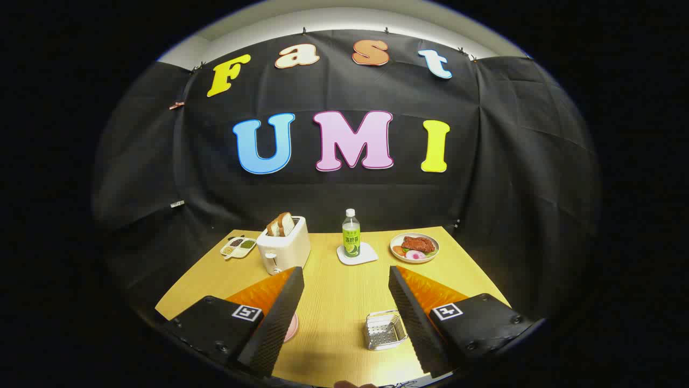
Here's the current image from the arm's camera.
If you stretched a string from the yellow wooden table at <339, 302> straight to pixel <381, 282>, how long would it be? Roughly 6.0 inches in a straight line.
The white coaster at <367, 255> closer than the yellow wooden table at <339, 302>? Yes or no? no
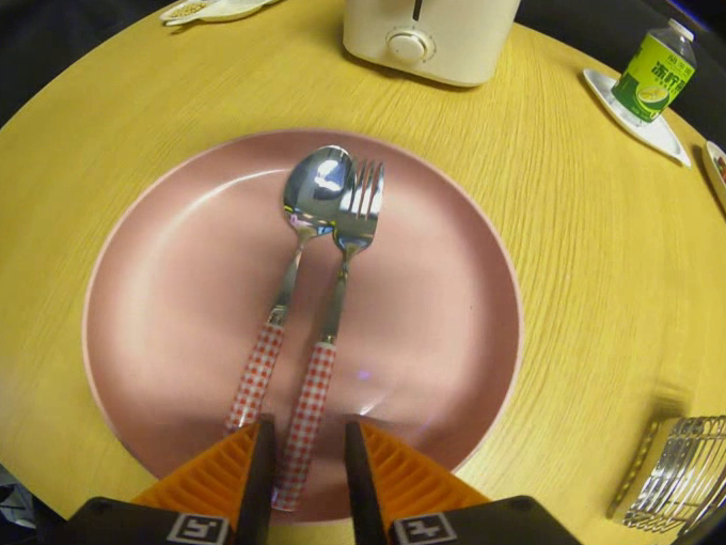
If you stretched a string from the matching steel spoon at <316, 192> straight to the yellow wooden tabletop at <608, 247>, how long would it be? Roughly 8.0 inches in a straight line.
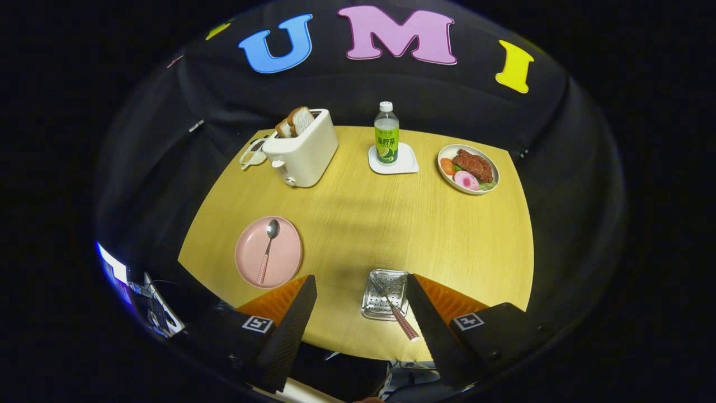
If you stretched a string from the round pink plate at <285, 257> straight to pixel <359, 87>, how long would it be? Roughly 27.0 inches in a straight line.
